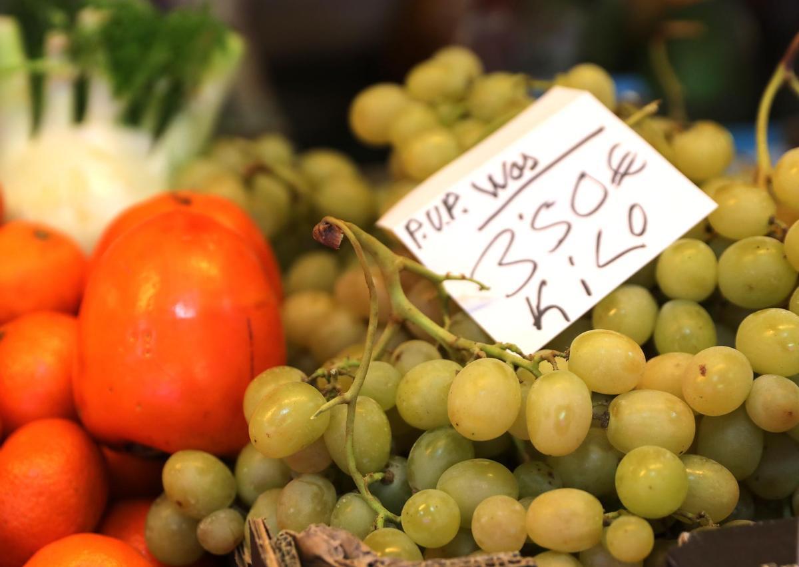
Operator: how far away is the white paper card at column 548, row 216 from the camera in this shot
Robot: about 36.7 cm
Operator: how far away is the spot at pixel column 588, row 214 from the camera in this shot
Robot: about 36.5 cm
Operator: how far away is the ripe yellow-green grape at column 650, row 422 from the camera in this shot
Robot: about 29.5 cm
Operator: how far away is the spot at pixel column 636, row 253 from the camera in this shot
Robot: about 35.4 cm
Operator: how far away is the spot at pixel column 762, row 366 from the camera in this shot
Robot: about 30.9 cm
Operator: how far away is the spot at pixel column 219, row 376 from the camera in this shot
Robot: about 34.3 cm
